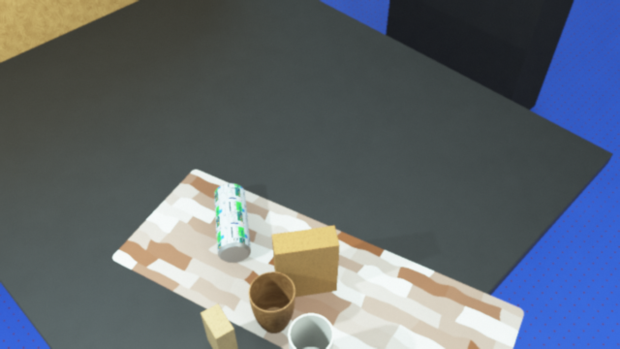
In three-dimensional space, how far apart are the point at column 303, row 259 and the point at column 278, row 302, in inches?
3.8

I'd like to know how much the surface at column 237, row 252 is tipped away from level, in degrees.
90

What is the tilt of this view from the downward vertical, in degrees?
43

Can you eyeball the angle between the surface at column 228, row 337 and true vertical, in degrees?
1

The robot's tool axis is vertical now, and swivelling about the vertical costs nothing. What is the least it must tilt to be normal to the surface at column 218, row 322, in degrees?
0

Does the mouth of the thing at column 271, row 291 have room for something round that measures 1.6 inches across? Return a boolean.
true

